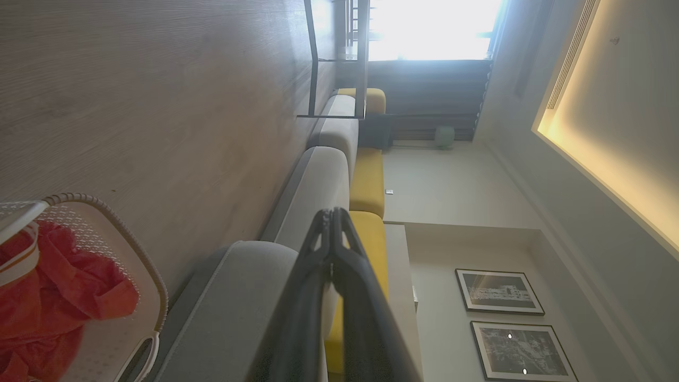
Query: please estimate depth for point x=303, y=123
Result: 190.7 cm.
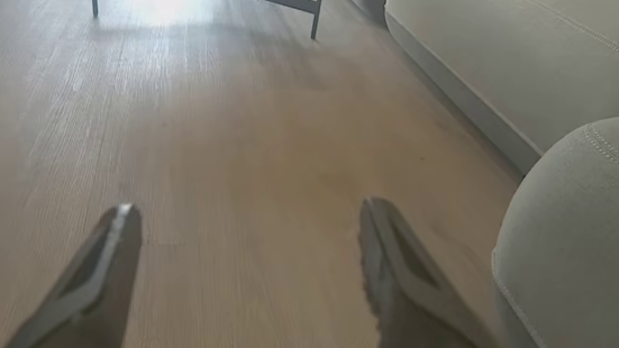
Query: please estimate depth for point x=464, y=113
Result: 139.8 cm.
